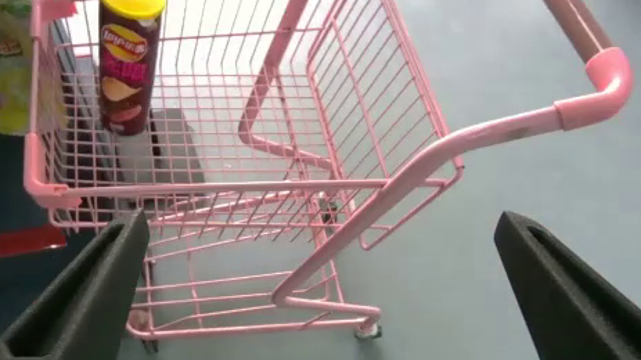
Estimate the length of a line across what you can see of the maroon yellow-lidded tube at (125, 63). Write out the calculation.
Physical size ≈ 6.3 cm
Opposite edges: (100, 63), (156, 63)
Apparent size = 156 - 100 = 56 px
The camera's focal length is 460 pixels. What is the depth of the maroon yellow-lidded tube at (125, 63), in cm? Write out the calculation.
Distance = focal length * physical size / apparent size = 460 * 6.3 / 56 = 51.8 cm
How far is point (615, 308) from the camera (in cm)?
8.2
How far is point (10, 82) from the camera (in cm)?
66.0
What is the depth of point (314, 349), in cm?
118.9
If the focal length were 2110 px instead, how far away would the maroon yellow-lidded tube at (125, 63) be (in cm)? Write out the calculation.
Distance = focal length * physical size / apparent size = 2110 * 6.3 / 56 = 237.4 cm
